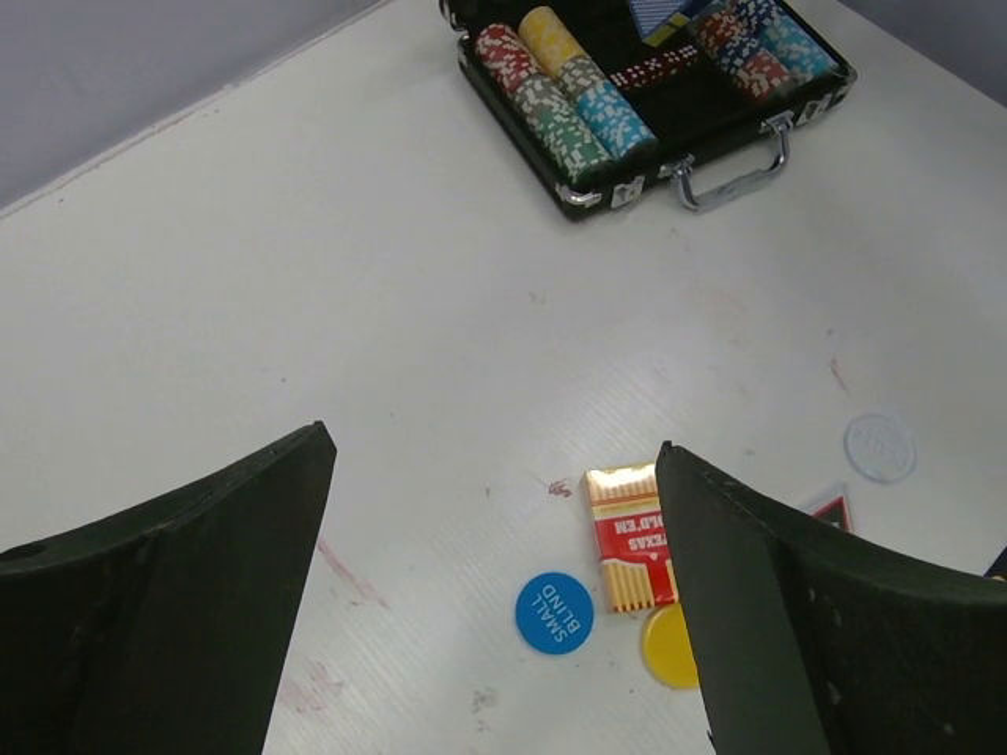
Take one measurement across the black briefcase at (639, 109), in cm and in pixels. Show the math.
Actual span ≈ 30.3 cm
Edge pixels: (490, 109), (829, 109)
Apparent span = 829 - 490 = 339 px
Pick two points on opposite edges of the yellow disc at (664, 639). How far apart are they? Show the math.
Actual span ≈ 4.6 cm
Edge pixels: (657, 610), (675, 686)
Apparent span = sqrt((675 - 657)^2 + (686 - 610)^2) = 78 px
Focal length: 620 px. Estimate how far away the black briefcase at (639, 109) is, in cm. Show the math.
Distance from the camera = focal length * actual span / apparent span = 620 * 30.3 / 339 = 55.4 cm
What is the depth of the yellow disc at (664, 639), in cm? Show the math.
Distance from the camera = focal length * actual span / apparent span = 620 * 4.6 / 78 = 36.6 cm
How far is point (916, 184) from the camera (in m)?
0.54
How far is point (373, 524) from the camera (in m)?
0.41
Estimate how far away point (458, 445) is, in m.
0.44
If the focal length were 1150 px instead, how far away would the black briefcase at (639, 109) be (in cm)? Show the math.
Distance from the camera = focal length * actual span / apparent span = 1150 * 30.3 / 339 = 102.8 cm
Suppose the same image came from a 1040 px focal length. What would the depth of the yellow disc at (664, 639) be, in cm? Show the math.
Distance from the camera = focal length * actual span / apparent span = 1040 * 4.6 / 78 = 61.3 cm
